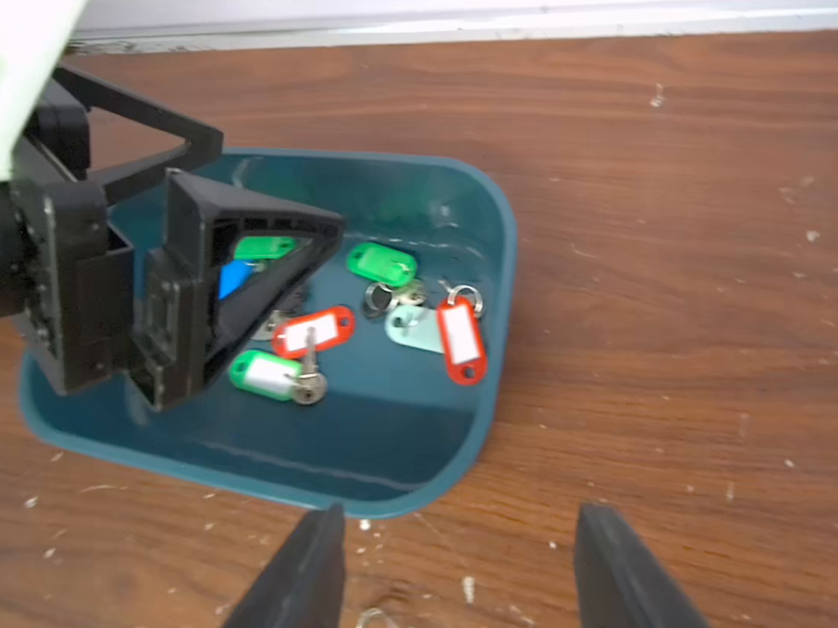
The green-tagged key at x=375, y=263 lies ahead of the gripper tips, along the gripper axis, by 226 millimetres.
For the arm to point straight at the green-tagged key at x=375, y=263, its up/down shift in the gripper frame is 70 millimetres down.
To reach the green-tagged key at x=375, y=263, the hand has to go left.
